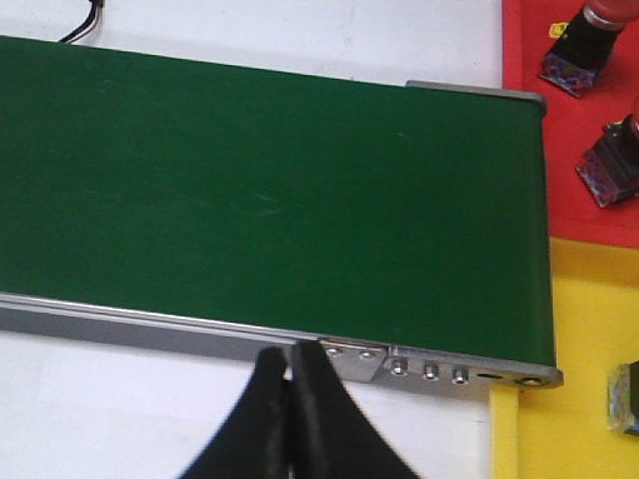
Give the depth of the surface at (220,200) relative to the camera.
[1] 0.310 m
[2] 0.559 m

1

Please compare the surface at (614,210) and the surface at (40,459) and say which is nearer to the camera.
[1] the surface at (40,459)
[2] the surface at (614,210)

1

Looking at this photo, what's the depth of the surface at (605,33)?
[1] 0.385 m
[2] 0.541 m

1

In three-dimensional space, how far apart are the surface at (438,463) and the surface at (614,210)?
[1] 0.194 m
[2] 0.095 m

1

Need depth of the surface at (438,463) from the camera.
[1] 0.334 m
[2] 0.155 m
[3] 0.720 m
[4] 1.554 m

1

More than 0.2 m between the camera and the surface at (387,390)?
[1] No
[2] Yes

2

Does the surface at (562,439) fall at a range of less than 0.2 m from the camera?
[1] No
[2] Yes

1

